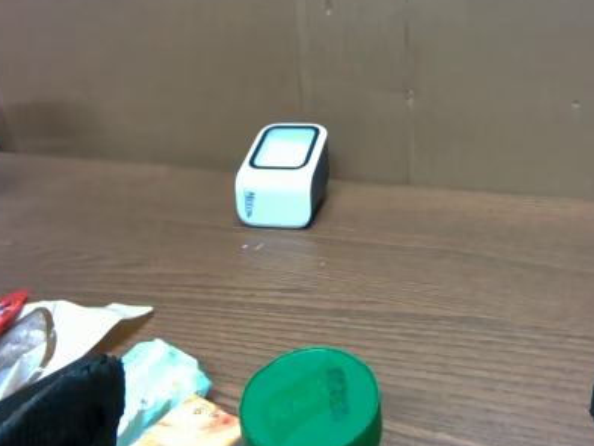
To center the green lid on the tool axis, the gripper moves 0.9in to the left and 4.3in down.
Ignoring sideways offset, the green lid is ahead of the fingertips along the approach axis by 3.5in.
